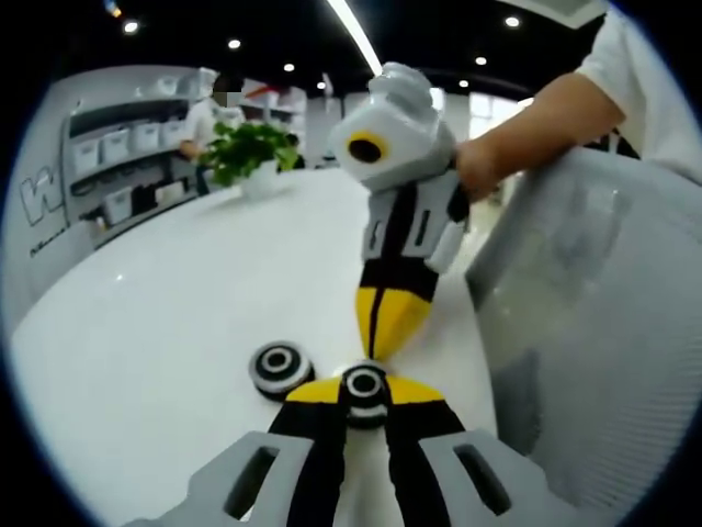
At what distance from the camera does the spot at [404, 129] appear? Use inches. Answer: 4.7 in.
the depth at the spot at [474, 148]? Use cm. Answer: 17.3 cm.
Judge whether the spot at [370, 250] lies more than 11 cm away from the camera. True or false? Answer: True.
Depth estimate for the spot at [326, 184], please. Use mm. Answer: 912 mm.
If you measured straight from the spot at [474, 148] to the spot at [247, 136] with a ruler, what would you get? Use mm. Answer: 710 mm.
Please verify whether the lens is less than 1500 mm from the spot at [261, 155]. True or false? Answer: True.
